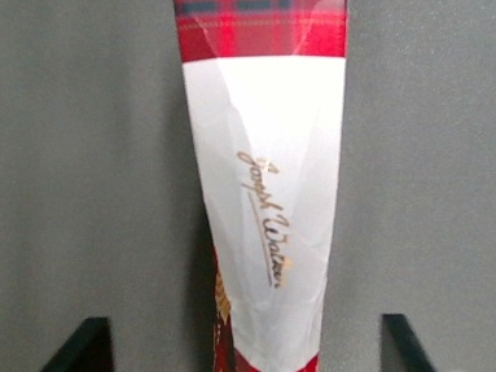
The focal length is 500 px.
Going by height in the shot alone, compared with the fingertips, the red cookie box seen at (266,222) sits higher.
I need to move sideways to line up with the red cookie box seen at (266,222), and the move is 0.009 metres to the right.
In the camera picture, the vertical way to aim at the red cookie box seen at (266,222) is up.
